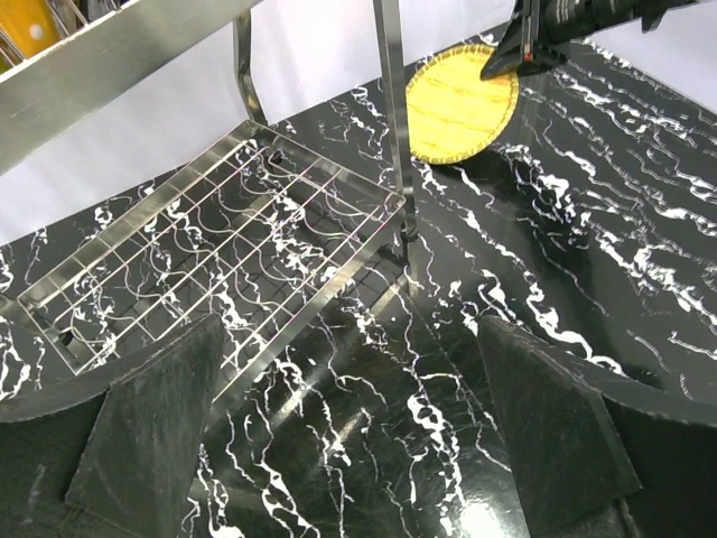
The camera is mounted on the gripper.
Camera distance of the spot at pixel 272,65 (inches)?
25.4 in
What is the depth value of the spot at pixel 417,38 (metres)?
0.733 m
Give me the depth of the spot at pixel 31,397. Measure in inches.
3.1 in
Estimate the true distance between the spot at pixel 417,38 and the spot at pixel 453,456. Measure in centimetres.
65.4 cm
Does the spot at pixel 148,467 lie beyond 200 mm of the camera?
No
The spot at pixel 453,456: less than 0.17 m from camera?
No
